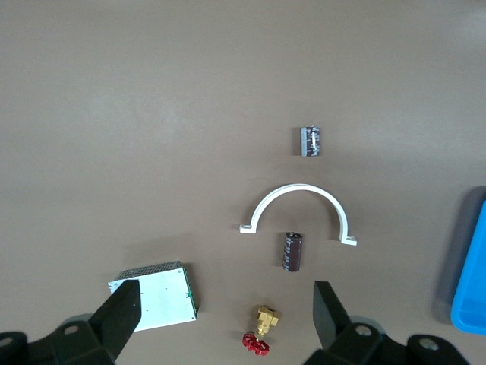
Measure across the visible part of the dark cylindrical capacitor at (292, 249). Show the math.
Real size ≈ 6.5 cm
Edges: (290, 271), (294, 233)
Size in the image = √((294 - 290)² + (271 - 233)²) = 38 px
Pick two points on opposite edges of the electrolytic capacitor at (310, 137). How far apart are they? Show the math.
Real size ≈ 4.7 cm
Edges: (310, 126), (310, 156)
Size in the image = 156 - 126 = 30 px
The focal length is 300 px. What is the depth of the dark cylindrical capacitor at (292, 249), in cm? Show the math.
Depth = focal length · real size / size in the image = 300 · 6.5 / 38 = 51.3 cm
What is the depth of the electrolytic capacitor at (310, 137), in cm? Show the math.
Depth = focal length · real size / size in the image = 300 · 4.7 / 30 = 47.0 cm
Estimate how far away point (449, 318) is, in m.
0.547
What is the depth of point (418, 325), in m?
0.548
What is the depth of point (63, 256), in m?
0.520
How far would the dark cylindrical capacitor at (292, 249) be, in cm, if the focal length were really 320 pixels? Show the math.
Depth = focal length · real size / size in the image = 320 · 6.5 / 38 = 54.7 cm
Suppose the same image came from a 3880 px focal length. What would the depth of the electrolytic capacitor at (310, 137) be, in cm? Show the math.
Depth = focal length · real size / size in the image = 3880 · 4.7 / 30 = 607.9 cm
